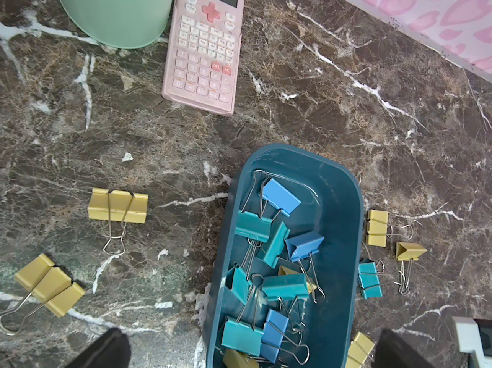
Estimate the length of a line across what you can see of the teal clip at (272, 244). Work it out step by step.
True span ~ 5.1 cm
Endpoints: (265, 263), (282, 222)
Span in the image = sqrt((282 - 265)**2 + (263 - 222)**2) = 44 px
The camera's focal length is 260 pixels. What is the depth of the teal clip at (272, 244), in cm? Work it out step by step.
Depth = focal length * true span / span in the image = 260 * 5.1 / 44 = 30.1 cm
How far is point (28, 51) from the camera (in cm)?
23.6
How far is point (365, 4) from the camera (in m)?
0.426
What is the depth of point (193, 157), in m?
0.293
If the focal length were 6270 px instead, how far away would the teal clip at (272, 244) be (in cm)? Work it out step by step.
Depth = focal length * true span / span in the image = 6270 * 5.1 / 44 = 726.7 cm
